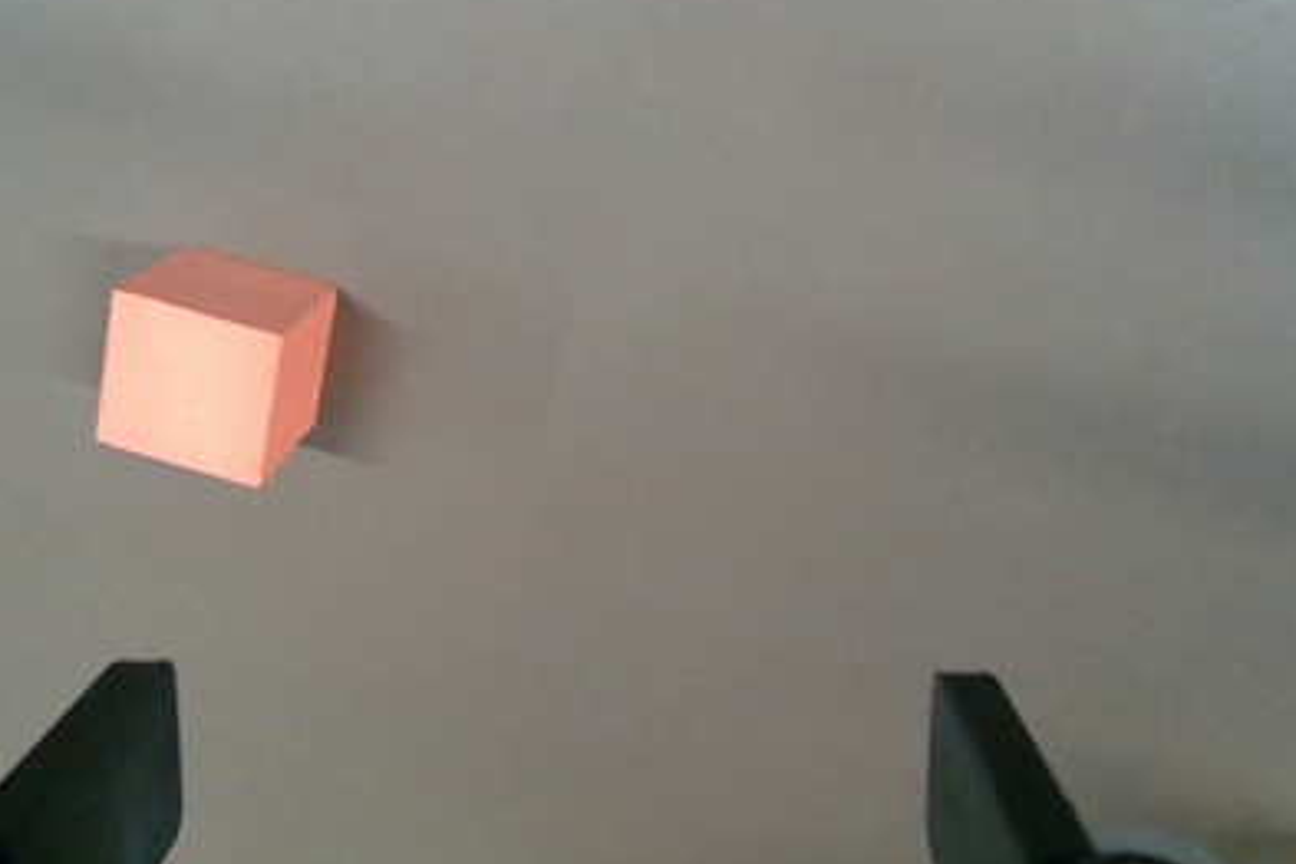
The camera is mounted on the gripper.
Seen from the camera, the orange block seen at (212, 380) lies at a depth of 44.5cm.
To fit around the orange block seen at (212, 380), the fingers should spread 7.8cm.
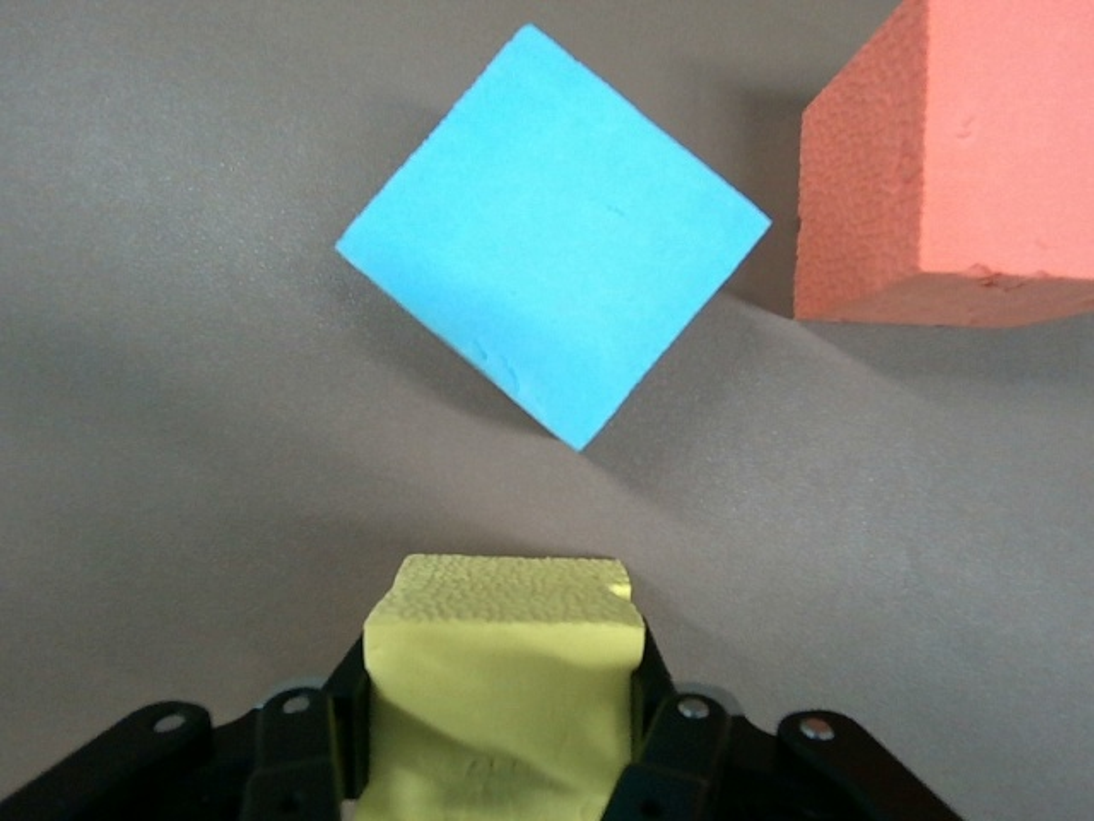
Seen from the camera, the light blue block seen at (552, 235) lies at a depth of 12.5cm.
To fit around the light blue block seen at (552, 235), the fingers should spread 6.0cm.
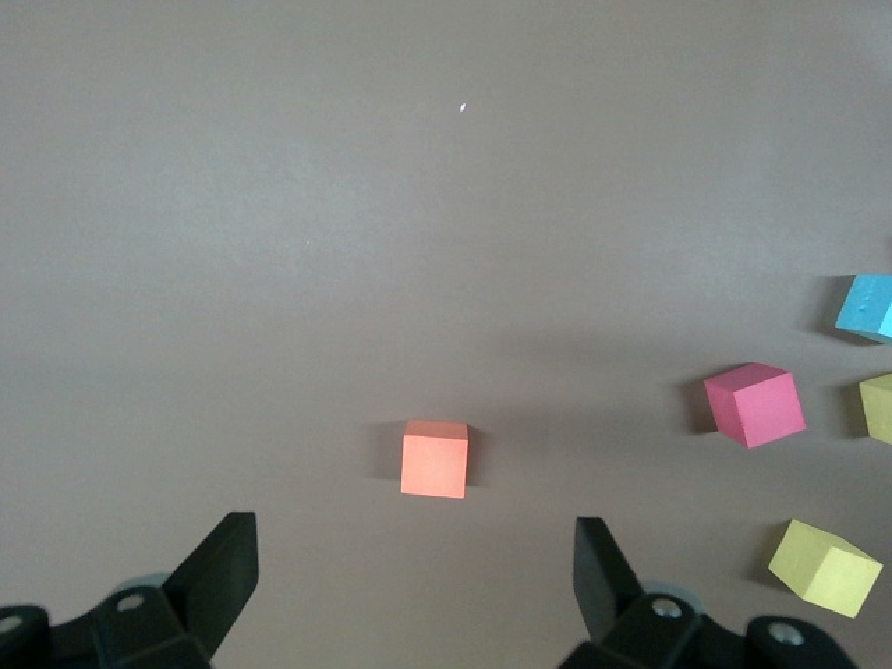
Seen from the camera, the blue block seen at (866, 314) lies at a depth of 53.5cm.
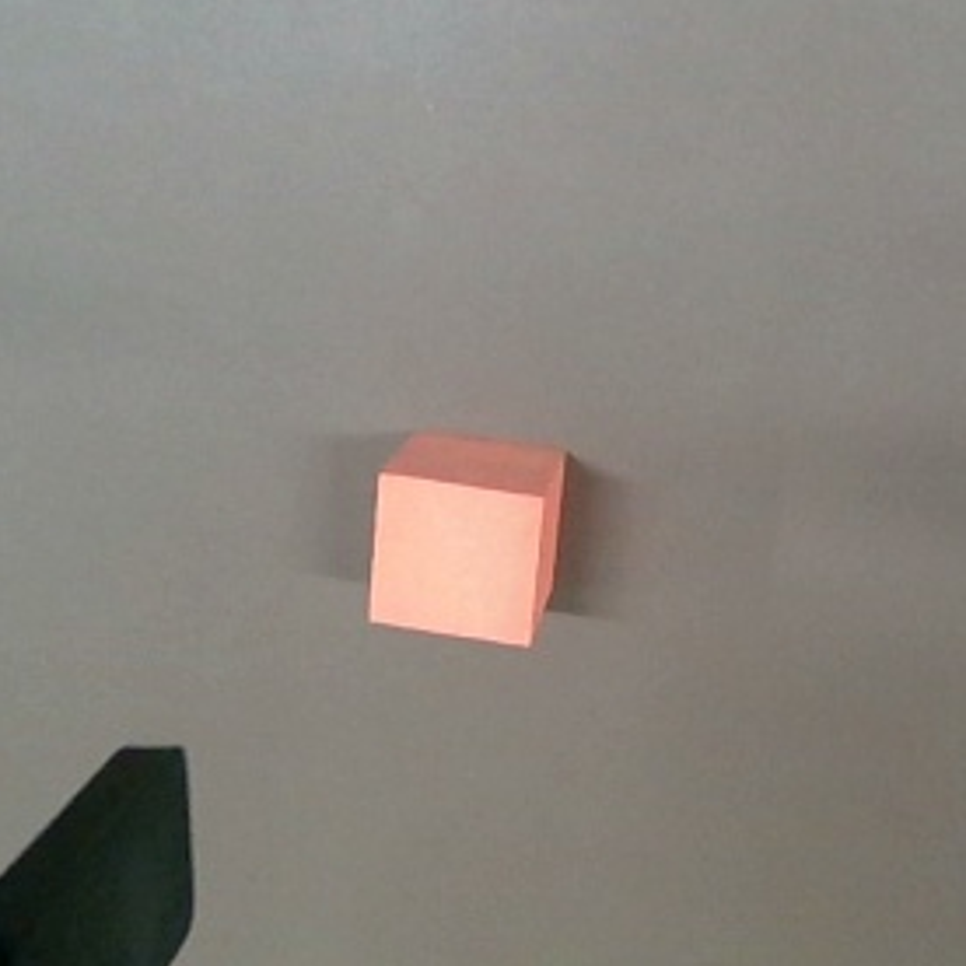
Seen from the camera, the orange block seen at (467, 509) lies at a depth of 50.0cm.
